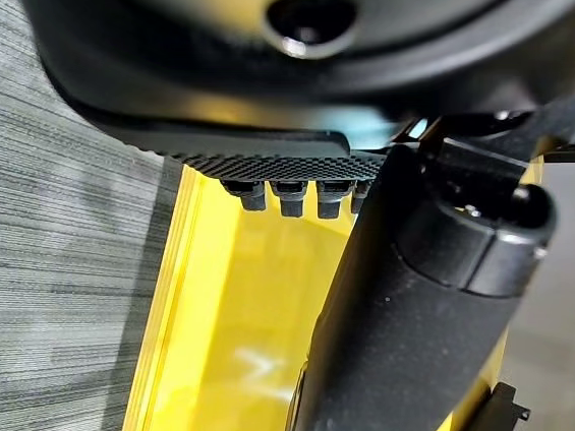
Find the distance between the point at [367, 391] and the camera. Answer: about 6 cm
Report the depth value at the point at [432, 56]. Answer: about 4 cm
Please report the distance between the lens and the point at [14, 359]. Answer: about 51 cm
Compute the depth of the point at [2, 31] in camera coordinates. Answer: about 48 cm
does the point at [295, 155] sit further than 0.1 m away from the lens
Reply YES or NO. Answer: NO
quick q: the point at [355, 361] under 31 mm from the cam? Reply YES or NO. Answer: NO
